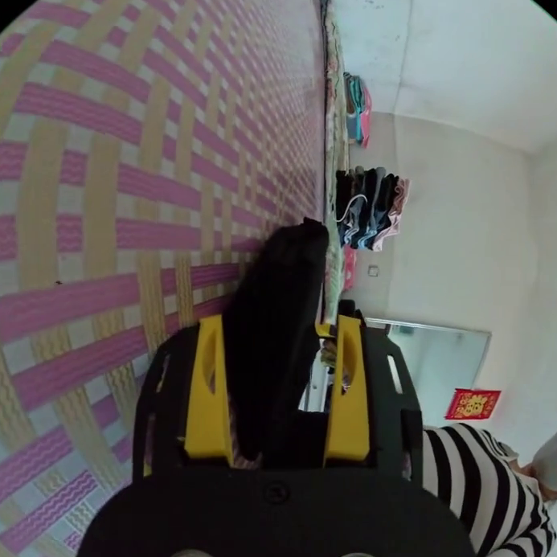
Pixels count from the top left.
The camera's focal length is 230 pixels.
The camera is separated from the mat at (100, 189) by 67 mm.
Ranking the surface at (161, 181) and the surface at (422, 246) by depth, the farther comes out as the surface at (422, 246).
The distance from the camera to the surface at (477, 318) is 1704 mm.
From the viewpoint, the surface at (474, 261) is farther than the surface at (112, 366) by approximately 1593 mm.
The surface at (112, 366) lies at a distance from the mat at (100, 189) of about 69 mm.
